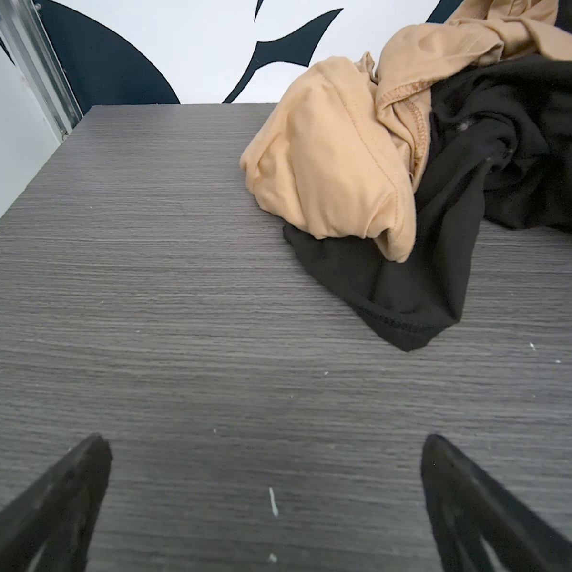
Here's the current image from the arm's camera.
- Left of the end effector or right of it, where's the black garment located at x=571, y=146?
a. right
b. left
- a
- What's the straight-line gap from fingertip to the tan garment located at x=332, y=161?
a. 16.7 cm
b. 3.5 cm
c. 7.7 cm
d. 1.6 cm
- a
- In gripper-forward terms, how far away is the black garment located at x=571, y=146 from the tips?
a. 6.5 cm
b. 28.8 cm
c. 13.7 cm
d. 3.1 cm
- c
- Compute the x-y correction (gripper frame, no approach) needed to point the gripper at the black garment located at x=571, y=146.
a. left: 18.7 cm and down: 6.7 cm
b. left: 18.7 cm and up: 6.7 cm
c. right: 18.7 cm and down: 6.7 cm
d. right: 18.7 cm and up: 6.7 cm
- d
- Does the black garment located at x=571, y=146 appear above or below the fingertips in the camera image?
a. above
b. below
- a
